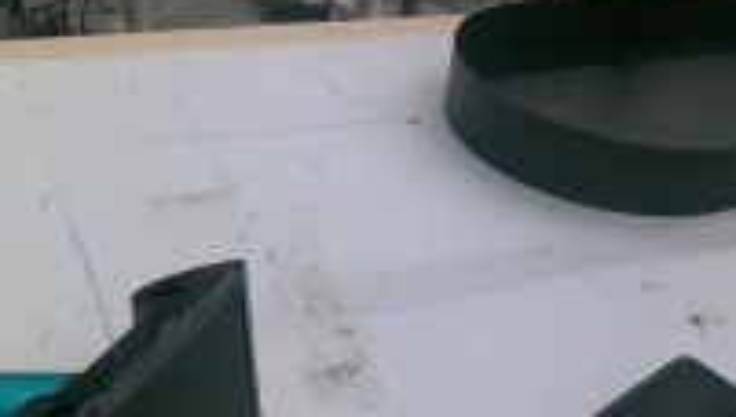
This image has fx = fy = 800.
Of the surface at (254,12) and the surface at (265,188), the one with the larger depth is the surface at (254,12).
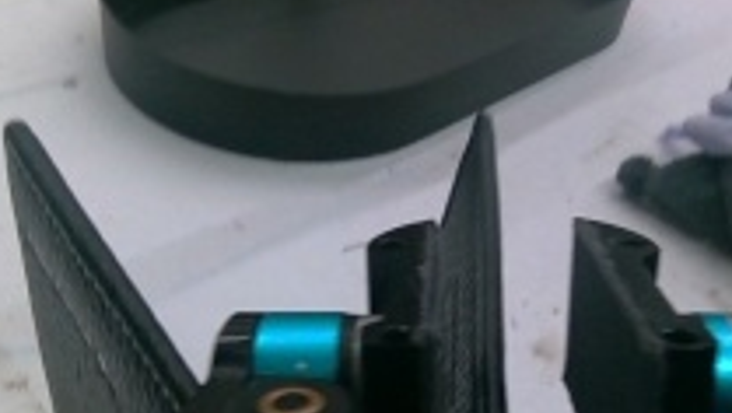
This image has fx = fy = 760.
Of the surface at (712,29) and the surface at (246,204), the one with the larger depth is the surface at (712,29).
